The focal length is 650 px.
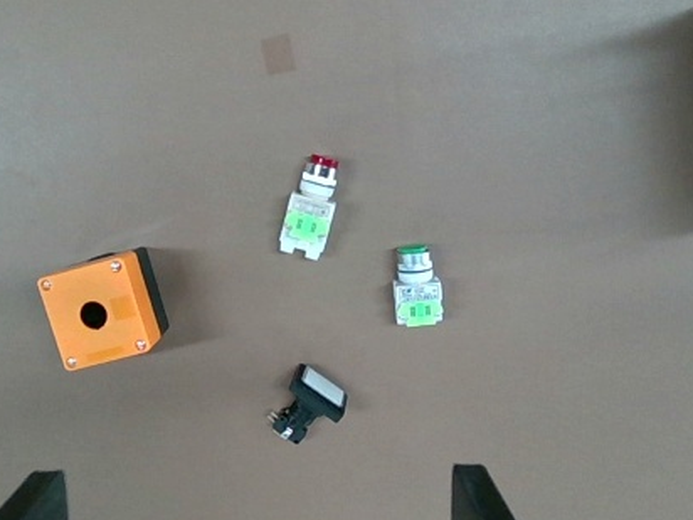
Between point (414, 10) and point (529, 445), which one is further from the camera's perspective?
point (529, 445)

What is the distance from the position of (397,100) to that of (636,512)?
41.9cm

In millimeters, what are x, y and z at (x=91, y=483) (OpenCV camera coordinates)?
(-232, 204, 585)

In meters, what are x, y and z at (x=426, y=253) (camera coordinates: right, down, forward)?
(0.063, -0.006, 0.531)

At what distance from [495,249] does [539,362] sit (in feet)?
0.348

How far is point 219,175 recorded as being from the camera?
53.8 cm

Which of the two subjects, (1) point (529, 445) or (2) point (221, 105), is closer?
(2) point (221, 105)

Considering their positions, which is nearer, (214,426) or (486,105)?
(486,105)

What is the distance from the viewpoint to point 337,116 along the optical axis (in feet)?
1.744

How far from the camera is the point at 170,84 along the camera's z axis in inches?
20.61

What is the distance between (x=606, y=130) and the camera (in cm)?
53.9

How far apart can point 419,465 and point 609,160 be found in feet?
1.004

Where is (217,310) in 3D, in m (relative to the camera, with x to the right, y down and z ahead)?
(-0.111, 0.043, 0.558)

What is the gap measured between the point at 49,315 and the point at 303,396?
0.692 ft

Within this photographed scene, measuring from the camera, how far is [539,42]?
525mm

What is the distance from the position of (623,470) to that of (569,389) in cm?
9.0

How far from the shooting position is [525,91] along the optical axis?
0.532 meters

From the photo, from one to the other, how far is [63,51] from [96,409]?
12.25 inches

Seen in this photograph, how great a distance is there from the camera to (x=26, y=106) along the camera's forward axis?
0.524m

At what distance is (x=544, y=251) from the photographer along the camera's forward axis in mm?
555

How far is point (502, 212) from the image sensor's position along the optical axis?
54.9cm
